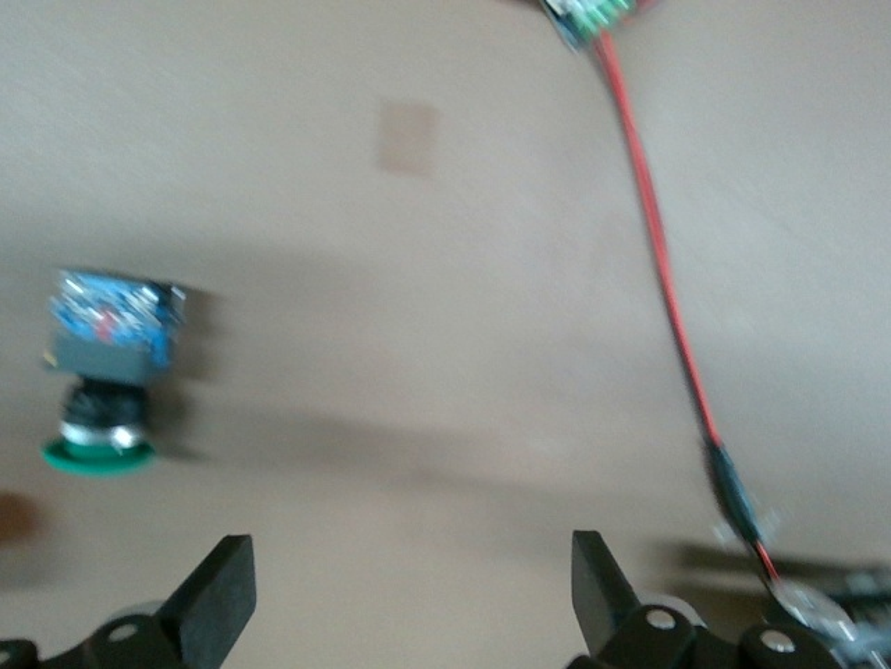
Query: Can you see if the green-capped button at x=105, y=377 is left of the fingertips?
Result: yes
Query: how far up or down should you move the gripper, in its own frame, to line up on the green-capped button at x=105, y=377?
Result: 4.4 cm up
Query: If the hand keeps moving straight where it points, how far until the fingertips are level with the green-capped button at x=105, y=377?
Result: about 4.6 cm
